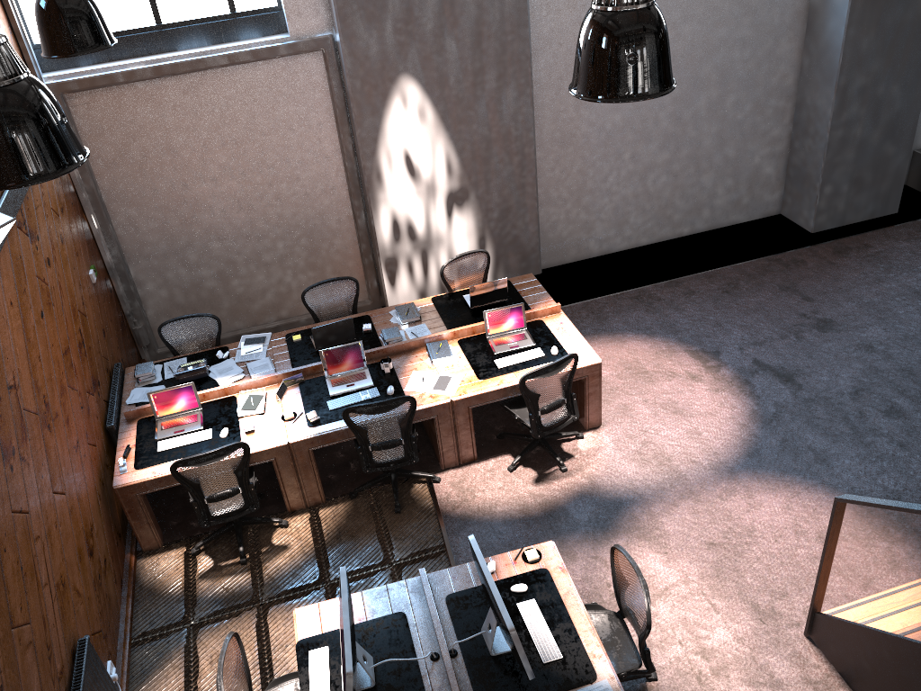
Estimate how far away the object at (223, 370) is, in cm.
734.2
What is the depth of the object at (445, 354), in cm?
720.1
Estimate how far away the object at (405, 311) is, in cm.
785.6
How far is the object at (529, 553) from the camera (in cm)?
520.5
